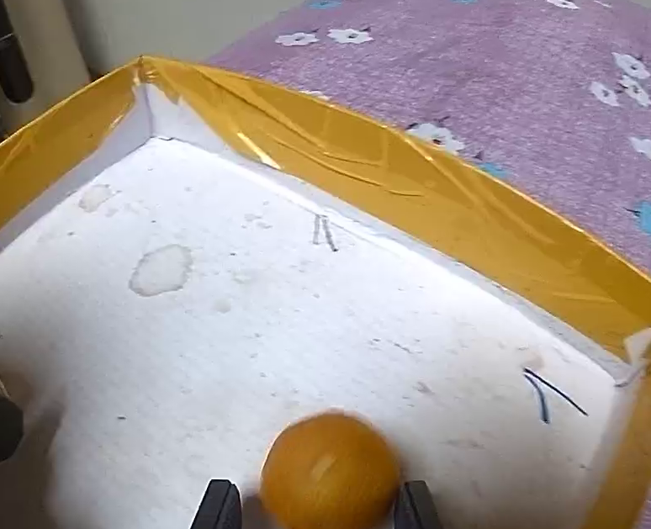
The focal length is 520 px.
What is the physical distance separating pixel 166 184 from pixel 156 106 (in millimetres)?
40

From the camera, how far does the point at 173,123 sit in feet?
0.708

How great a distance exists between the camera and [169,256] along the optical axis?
179 millimetres

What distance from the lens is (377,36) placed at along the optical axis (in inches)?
11.98

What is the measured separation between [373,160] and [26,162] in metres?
0.133

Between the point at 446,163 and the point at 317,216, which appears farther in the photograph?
the point at 317,216

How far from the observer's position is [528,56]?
284mm

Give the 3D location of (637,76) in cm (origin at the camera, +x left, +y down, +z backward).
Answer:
(-20.2, -13.3, -28.1)

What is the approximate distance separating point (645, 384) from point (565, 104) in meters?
0.188

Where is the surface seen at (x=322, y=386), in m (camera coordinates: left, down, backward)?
(0.001, 0.035, -0.145)

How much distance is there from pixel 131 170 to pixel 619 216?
0.690 feet

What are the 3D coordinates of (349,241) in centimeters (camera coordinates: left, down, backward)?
(-0.8, -0.8, -18.1)

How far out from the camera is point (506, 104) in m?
0.251

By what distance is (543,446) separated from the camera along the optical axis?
0.132 metres

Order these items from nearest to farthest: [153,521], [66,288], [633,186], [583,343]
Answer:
[153,521] < [583,343] < [66,288] < [633,186]

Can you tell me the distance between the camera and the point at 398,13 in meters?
0.332

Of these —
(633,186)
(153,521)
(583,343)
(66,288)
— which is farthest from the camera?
(633,186)

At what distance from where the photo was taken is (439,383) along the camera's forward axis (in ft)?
0.477

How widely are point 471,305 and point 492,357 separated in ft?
0.063

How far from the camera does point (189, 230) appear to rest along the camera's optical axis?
18.7 centimetres

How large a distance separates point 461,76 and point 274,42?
11.5cm

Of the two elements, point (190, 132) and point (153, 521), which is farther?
point (190, 132)

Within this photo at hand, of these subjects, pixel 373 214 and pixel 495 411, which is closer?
pixel 495 411
